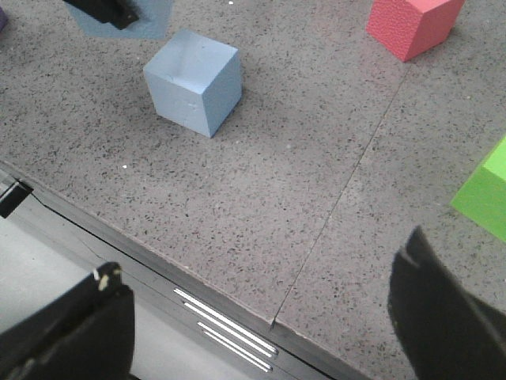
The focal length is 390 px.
* **measured fingertip distance to the green cube:** 0.245 metres
